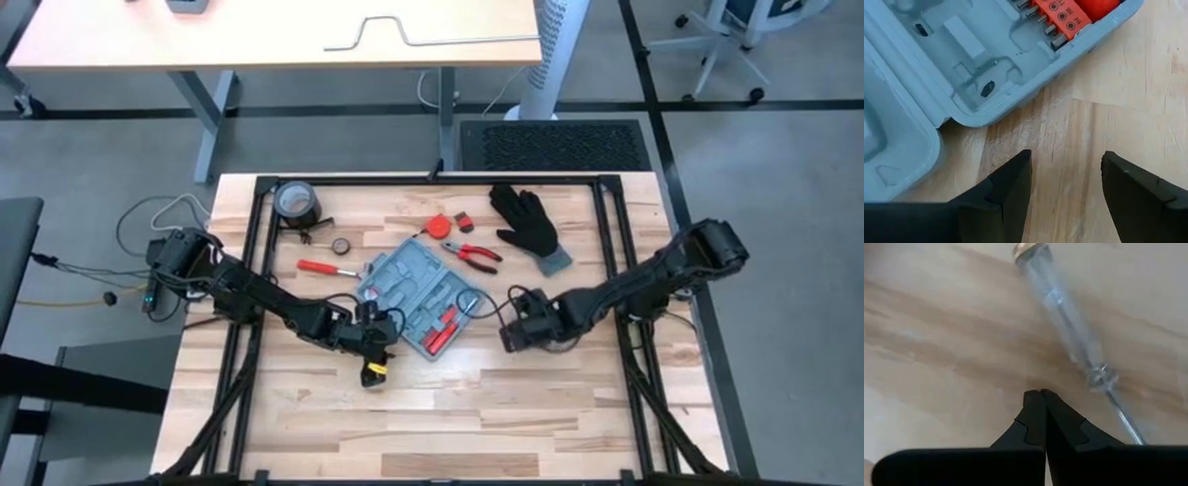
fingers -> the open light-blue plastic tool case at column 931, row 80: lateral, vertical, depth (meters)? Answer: Left 0.065 m, up 0.039 m and forward 0.006 m
